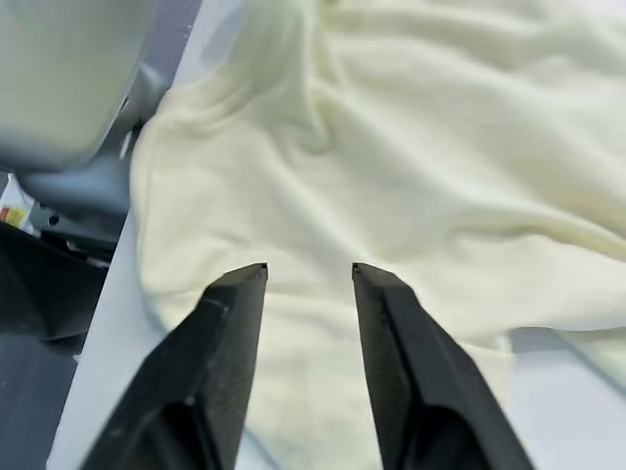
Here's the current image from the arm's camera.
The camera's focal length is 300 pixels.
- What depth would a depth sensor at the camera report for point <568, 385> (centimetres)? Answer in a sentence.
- Seen from the camera, point <568, 385> lies at a depth of 15.4 cm.
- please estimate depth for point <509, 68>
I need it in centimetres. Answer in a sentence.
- Point <509, 68> has a depth from the camera of 19.4 cm.
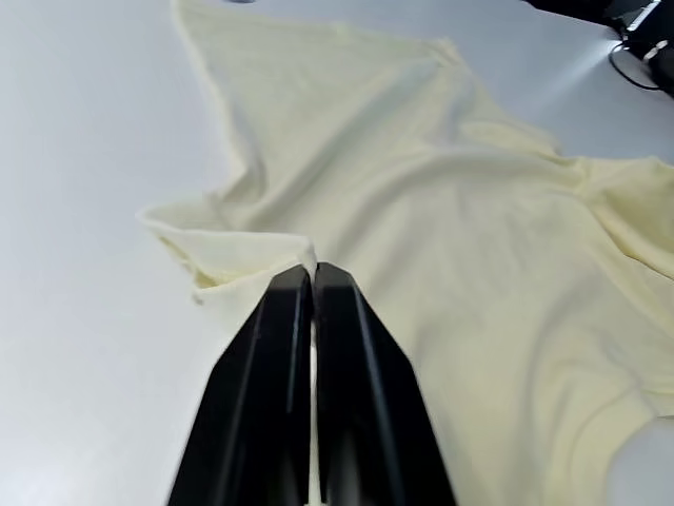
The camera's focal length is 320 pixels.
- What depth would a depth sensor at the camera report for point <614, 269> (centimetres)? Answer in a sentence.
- Seen from the camera, point <614, 269> lies at a depth of 27.0 cm.
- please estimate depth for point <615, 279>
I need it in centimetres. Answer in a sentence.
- Point <615, 279> has a depth from the camera of 26.4 cm.
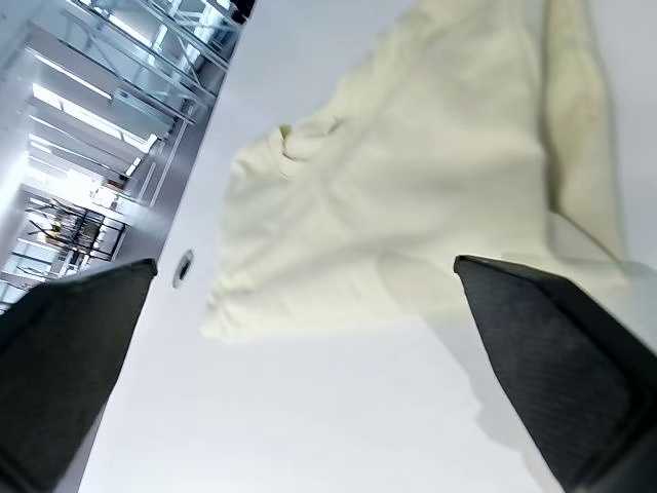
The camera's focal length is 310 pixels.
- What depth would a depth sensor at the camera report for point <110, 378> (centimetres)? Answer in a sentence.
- Seen from the camera, point <110, 378> lies at a depth of 7.6 cm.
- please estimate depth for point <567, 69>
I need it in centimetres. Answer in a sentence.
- Point <567, 69> has a depth from the camera of 14.6 cm.
